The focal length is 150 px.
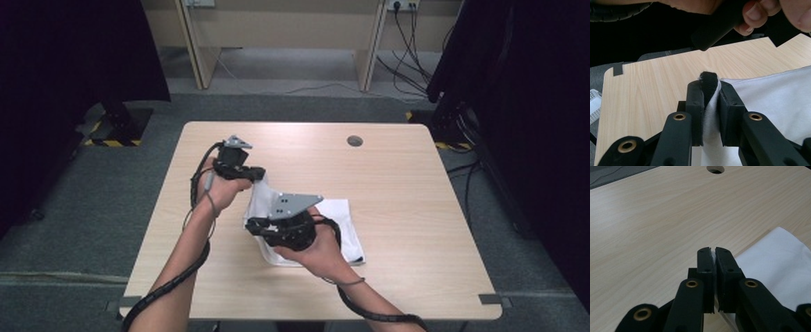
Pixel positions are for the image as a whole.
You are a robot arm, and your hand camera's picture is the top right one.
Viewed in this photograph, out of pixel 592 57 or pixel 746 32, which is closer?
pixel 746 32

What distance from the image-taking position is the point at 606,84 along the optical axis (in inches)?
12.29

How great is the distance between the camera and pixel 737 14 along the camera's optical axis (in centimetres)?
13.4

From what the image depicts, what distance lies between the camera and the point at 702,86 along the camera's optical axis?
9.8 centimetres

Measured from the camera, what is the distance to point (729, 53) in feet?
1.348

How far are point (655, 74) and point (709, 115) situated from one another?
27.6 centimetres

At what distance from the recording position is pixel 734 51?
1.376 ft

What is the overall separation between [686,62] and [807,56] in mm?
322

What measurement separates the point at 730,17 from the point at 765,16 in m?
0.029

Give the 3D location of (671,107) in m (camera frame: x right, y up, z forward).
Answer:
(-0.053, -0.045, 0.273)

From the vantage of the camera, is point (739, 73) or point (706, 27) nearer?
point (706, 27)

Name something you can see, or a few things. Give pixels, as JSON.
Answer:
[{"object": "white cloth", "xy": [786, 100]}]

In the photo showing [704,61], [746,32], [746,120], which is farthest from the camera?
[704,61]

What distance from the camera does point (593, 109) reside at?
103.7cm

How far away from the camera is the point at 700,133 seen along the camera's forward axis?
3.01 inches

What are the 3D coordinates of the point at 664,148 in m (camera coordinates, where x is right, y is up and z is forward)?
(-0.013, -0.023, 0.051)

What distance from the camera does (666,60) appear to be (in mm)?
380

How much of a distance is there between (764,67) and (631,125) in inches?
12.41
